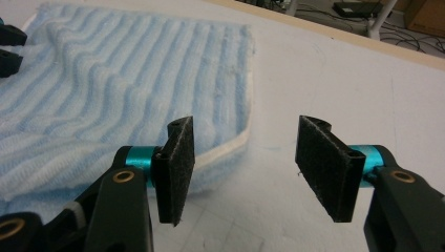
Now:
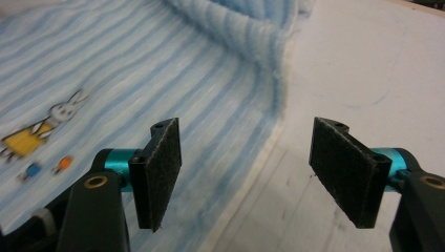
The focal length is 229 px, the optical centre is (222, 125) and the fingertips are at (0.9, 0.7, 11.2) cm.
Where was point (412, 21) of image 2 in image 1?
[331, 50]
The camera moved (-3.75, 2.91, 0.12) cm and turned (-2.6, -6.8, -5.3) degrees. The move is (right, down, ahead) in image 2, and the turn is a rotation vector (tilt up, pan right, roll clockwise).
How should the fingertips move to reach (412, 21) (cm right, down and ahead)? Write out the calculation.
Match in image 1: (331, 50)
Lens distortion: small
With the camera's turn undone = (331, 50) rotated by (2.6, 6.8, 5.3) degrees = (376, 45)
Disparity in x = 376 - 412 = -36 px
Pixels from centre = 376 - 222 = 154 px
Depth = (focal length * move right - pixels from centre * move ahead) / disparity = (229 * (-3.75) - 154 * 0.12) / (-36) = (-858.75 - 18.48) / (-36) = -877.23 / (-36) = 24.4 cm
Right of the camera ~ 20.5 cm
Down from the camera ~ -11.2 cm
Offset = (right, down, depth) - fingertips = (20.5, -11.2, 24.4) - (0.9, 0.7, 11.2) = (19.6, -11.9, 13.2) cm
Would closing now pinch that exact spot? no
